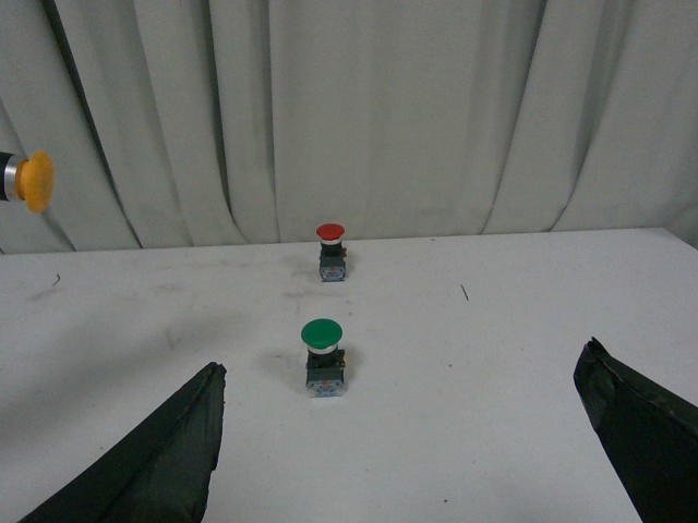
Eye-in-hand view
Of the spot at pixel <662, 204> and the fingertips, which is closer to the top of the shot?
The spot at pixel <662, 204>

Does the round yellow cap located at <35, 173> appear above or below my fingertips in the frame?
Above

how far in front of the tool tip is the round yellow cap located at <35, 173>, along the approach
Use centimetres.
~19 centimeters

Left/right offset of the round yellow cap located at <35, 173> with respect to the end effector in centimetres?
Left by 21 centimeters

